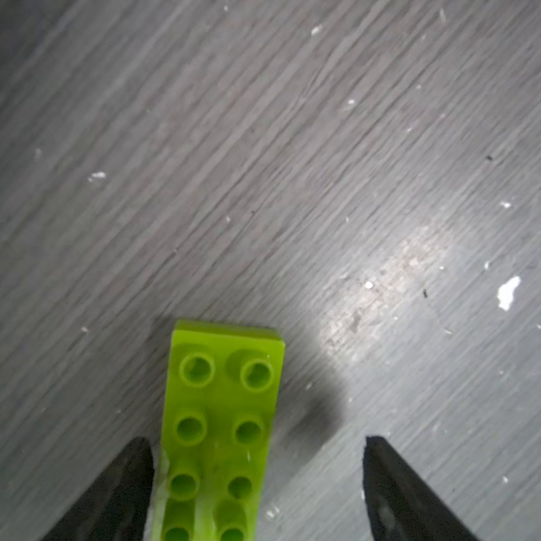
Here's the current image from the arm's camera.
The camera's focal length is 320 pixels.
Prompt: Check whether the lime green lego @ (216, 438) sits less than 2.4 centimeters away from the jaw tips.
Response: Yes

